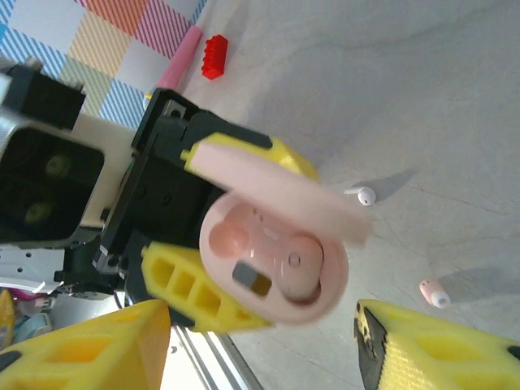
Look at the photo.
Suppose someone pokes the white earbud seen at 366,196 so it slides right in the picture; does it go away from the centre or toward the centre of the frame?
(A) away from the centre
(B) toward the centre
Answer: (A) away from the centre
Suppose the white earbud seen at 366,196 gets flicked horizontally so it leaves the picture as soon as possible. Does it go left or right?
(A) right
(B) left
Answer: (A) right
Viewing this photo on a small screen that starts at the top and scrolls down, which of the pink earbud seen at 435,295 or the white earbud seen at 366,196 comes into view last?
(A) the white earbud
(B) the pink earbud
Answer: (B) the pink earbud
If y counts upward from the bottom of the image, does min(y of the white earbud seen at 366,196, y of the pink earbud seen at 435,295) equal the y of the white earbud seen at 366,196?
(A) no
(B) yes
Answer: (A) no
